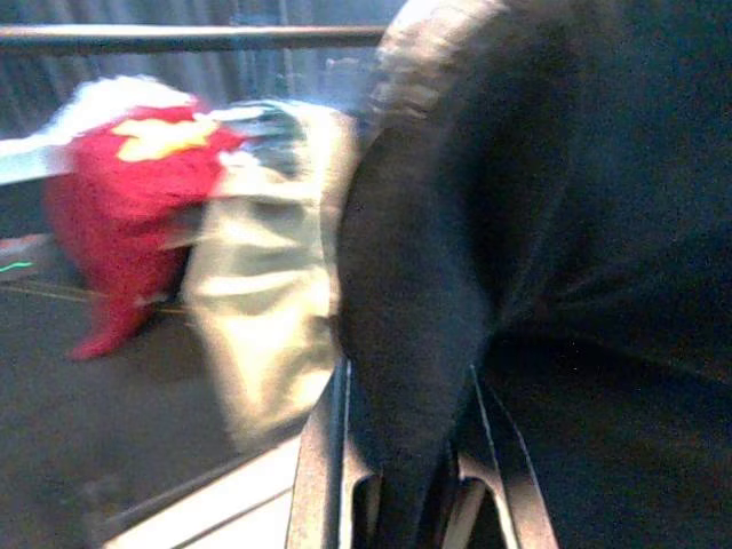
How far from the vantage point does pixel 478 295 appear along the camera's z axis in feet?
0.219

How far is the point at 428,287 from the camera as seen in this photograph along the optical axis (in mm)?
61

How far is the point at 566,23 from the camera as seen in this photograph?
0.060 metres

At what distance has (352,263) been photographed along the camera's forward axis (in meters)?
0.063

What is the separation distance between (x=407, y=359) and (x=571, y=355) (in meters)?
0.056

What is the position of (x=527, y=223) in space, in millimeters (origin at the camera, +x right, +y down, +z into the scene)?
(26, -8, 79)

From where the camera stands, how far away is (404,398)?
0.065m

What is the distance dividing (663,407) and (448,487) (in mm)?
63

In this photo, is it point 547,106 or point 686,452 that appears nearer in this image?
point 547,106

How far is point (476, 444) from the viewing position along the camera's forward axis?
68mm

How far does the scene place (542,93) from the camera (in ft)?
0.206

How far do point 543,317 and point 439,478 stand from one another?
0.047 metres

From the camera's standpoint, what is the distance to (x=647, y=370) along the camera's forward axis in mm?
103

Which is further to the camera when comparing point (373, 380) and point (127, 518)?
point (127, 518)

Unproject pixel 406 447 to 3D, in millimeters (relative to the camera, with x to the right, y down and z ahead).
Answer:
(5, 25, 66)

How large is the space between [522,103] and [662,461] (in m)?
0.081

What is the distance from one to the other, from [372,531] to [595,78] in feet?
0.228

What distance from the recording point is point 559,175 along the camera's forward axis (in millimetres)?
68

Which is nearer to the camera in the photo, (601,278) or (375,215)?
(375,215)

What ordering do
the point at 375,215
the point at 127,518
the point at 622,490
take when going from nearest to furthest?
the point at 375,215 → the point at 622,490 → the point at 127,518

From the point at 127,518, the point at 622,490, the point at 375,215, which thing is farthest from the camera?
the point at 127,518

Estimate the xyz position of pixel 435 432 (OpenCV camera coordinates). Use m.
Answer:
(0.009, 0.023, 0.066)

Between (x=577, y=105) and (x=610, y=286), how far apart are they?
58 mm
